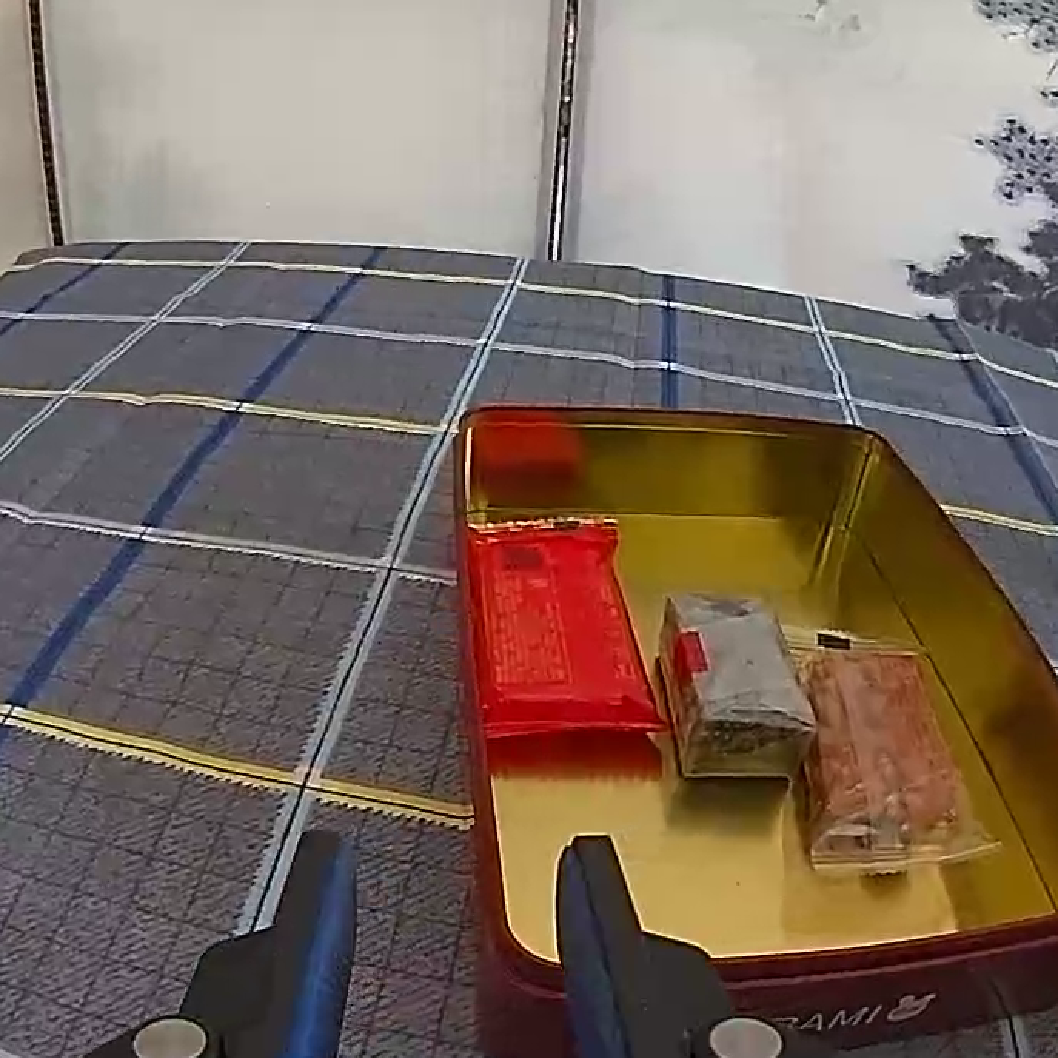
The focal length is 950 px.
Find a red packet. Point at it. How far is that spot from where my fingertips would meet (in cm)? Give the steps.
Where the fingertips would meet: pixel (455, 868), depth ≈ 13.1 cm
Red packet: pixel (552, 635), depth ≈ 30.8 cm
Forward = object depth − fingertip depth = 30.8 − 13.1 = 17.7 cm
Right of the fingertips ≈ 3.1 cm
Down from the fingertips ≈ -3.0 cm
Total distance = √(forward² + right² + down²) = √(17.7² + 3.1² + (-3.0)²) = 18.2 cm
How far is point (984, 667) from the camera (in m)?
0.285
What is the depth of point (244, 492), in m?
0.396
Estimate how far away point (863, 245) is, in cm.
73.3
